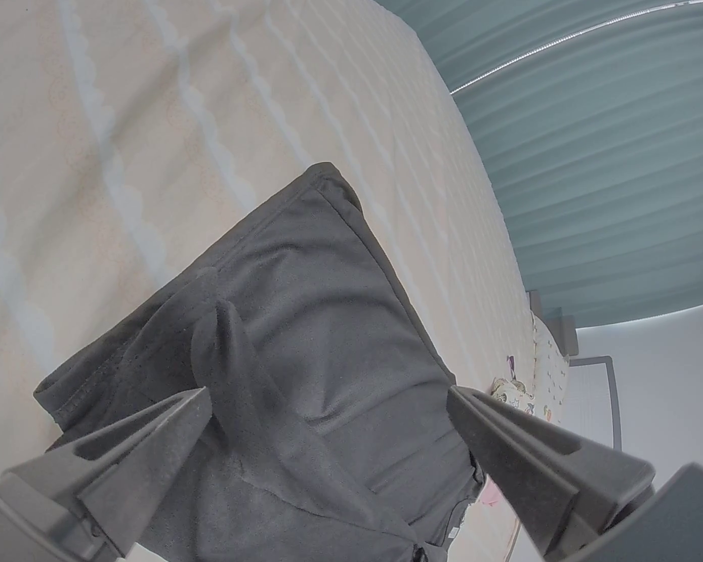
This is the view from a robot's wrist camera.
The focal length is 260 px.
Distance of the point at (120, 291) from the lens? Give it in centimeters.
10.8
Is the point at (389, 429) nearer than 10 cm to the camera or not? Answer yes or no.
No.
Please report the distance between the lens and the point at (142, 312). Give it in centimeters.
11.1
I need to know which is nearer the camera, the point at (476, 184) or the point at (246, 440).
point at (246, 440)
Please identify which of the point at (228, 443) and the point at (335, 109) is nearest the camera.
point at (228, 443)
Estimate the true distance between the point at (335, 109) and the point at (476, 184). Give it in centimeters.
68.6
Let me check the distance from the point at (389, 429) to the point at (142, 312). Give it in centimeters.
23.8
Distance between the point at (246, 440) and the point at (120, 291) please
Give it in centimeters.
11.1
